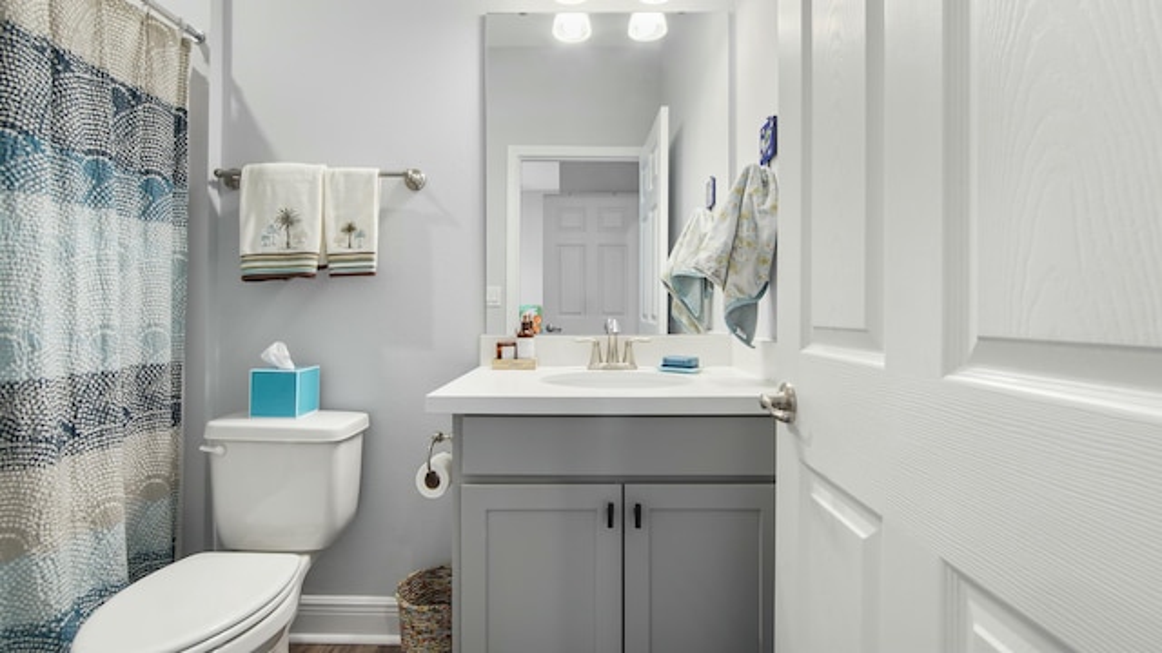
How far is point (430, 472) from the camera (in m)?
1.559
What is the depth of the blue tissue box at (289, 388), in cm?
167.8
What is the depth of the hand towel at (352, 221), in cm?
177.5
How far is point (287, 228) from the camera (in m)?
1.757
